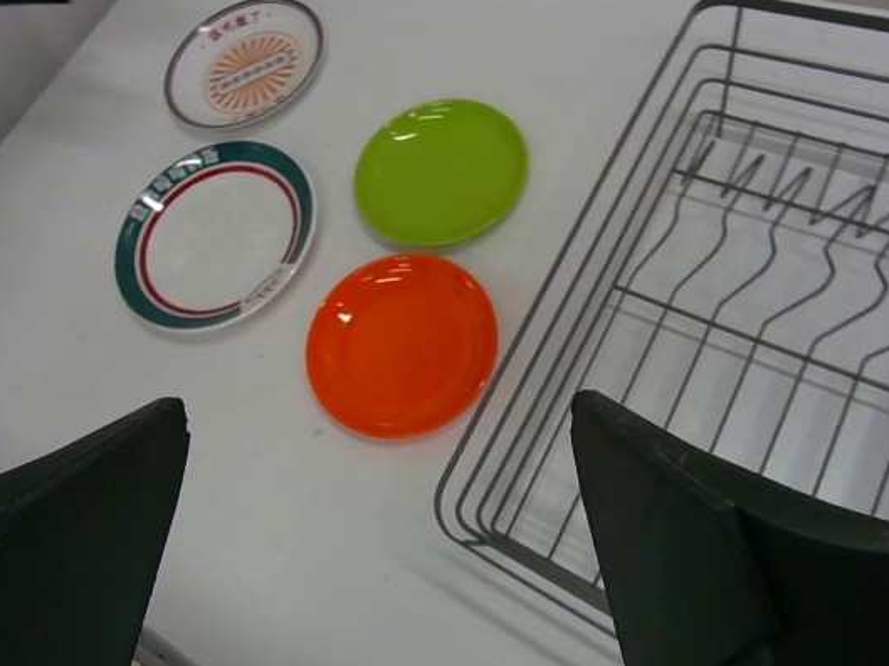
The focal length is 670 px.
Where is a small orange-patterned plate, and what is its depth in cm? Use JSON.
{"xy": [251, 58], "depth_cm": 70.5}
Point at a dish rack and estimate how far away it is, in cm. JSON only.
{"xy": [740, 288], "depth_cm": 46.3}
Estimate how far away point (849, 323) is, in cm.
44.1
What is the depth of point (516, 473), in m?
0.46
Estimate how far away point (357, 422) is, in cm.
49.2
